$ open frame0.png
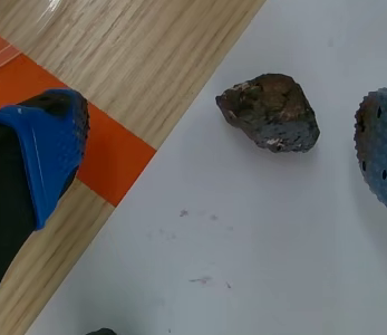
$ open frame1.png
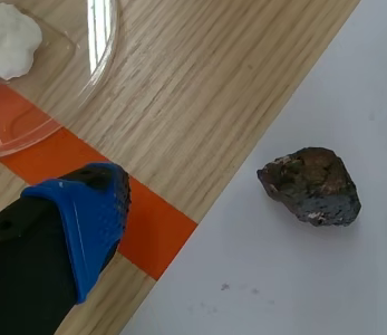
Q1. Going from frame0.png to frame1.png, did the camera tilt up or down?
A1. up

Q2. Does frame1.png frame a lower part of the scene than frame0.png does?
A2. no

